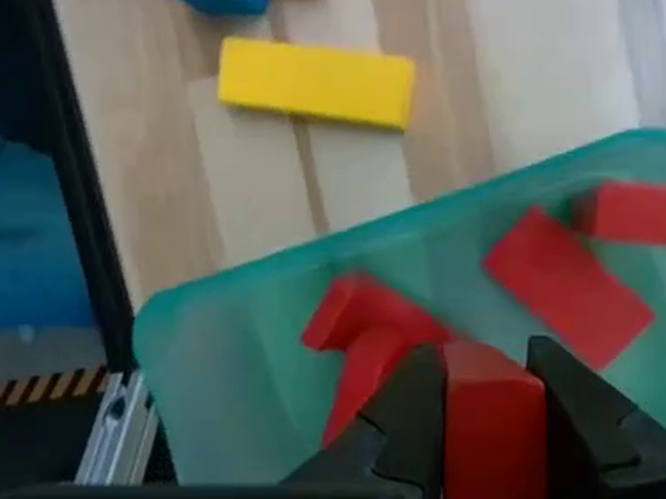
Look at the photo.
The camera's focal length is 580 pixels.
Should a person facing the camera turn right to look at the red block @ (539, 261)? no
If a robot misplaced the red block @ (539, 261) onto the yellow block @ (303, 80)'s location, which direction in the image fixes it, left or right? right
